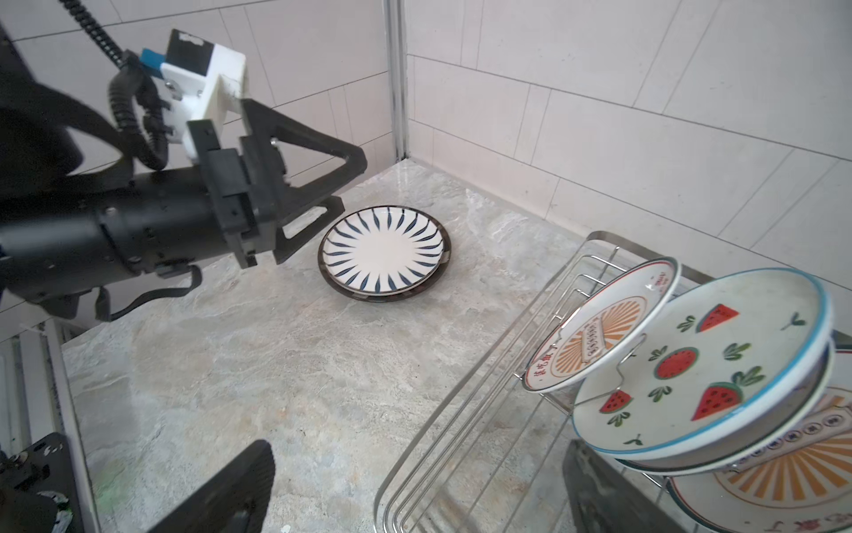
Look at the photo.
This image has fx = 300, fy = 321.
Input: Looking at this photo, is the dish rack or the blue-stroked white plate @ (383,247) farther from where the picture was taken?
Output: the blue-stroked white plate
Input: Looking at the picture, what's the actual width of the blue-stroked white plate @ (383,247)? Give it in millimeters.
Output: 206 mm
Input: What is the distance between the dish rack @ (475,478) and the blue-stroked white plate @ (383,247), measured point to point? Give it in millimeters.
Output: 343 mm
